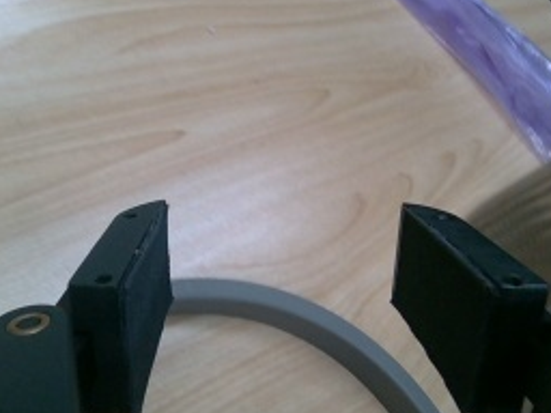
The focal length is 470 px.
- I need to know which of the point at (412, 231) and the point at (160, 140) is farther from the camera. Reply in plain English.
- Of the point at (412, 231) and the point at (160, 140), the one with the larger depth is the point at (160, 140).
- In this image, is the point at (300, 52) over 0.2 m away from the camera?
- yes
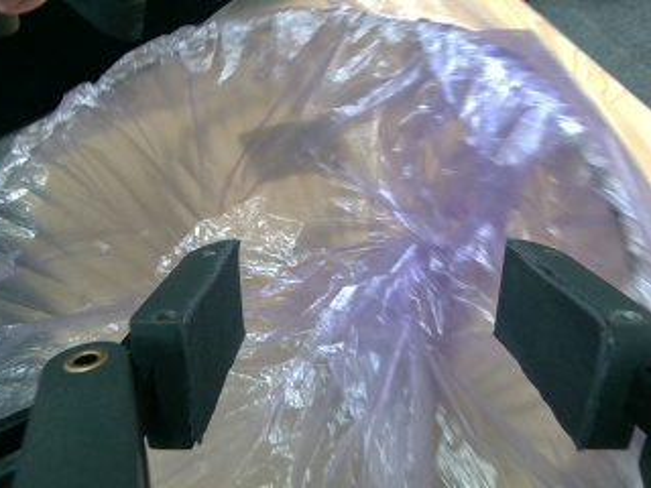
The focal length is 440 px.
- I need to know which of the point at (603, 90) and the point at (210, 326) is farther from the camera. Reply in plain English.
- Of the point at (603, 90) and the point at (210, 326), the one with the larger depth is the point at (603, 90).
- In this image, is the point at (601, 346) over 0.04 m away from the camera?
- yes
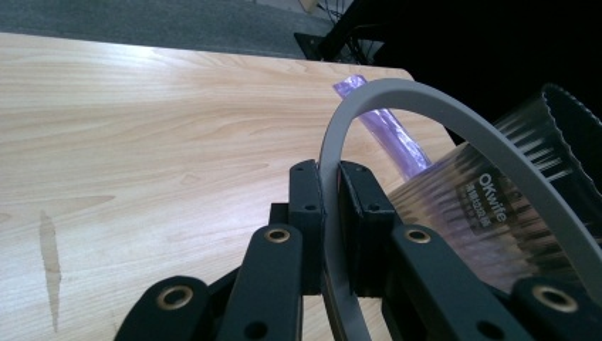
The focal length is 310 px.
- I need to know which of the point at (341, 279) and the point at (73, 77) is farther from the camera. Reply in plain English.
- Of the point at (341, 279) and the point at (73, 77), the one with the larger depth is the point at (73, 77).
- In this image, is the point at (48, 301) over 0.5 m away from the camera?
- no
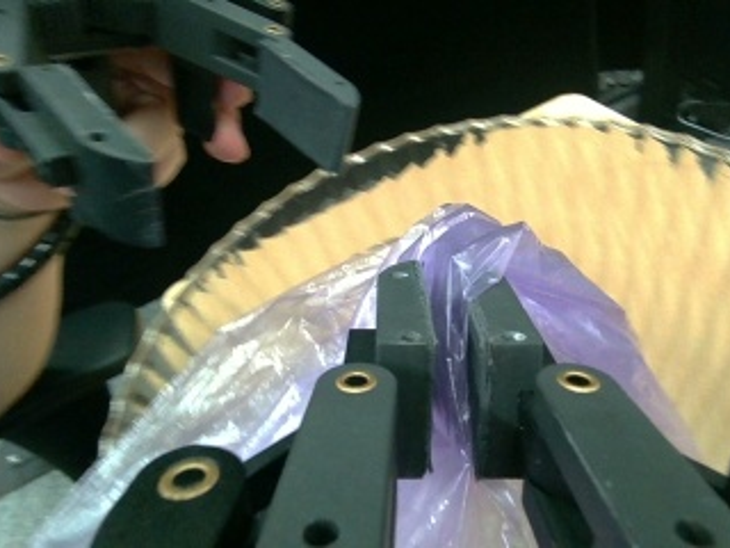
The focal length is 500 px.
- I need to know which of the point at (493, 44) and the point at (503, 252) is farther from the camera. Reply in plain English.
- Of the point at (493, 44) and the point at (503, 252), the one with the larger depth is the point at (493, 44).
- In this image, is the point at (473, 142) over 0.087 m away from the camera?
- yes
